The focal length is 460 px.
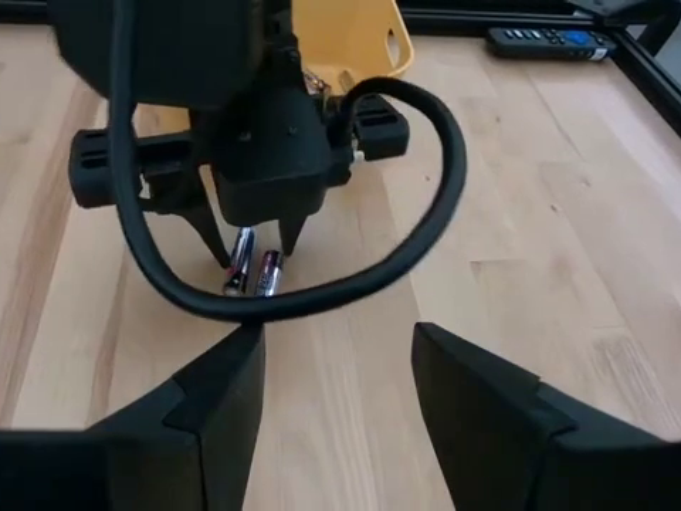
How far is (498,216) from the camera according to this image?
1.194 feet

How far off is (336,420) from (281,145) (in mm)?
150

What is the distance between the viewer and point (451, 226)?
1.152 feet

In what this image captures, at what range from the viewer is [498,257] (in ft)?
1.113

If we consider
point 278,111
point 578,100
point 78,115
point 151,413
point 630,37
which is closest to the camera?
point 151,413

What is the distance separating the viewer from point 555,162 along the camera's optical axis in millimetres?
414

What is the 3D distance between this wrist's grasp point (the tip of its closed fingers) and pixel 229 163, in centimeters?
11.7

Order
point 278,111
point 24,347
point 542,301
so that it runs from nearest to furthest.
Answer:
1. point 278,111
2. point 24,347
3. point 542,301

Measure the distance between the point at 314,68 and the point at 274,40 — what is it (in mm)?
251

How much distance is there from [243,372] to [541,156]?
40.3cm

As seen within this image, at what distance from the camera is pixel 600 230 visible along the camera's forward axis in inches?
14.58

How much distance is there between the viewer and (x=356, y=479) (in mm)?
235

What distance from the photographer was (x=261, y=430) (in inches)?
9.55

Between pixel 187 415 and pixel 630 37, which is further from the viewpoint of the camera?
pixel 630 37

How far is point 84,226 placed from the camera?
0.996 ft

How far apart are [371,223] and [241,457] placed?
273 millimetres

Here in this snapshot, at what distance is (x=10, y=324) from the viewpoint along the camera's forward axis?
0.835 feet

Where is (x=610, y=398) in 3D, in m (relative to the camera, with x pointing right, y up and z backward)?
(0.160, -0.085, -0.285)

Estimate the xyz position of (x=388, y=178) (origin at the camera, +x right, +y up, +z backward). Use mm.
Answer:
(37, 62, -374)

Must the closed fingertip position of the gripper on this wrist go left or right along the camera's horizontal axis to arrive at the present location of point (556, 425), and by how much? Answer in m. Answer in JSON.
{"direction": "right", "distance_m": 0.028}

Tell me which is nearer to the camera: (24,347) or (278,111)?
(278,111)

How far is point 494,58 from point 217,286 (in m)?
0.400

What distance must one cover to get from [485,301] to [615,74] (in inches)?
14.31

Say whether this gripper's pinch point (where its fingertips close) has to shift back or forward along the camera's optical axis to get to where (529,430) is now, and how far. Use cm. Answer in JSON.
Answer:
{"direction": "back", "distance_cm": 4.6}

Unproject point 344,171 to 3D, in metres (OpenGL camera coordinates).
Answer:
(0.001, 0.049, -0.266)

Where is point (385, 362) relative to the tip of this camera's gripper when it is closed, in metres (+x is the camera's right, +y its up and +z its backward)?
(0.026, -0.045, -0.168)

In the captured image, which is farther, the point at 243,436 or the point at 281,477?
the point at 281,477
